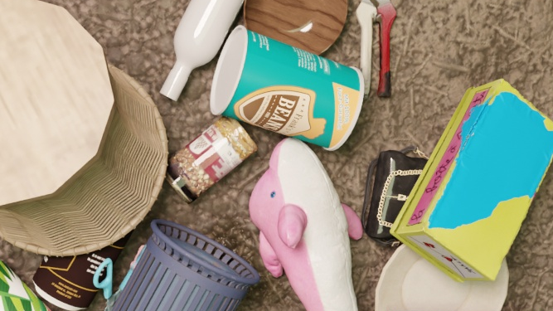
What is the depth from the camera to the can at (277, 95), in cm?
85.5
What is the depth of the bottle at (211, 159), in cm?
88.8
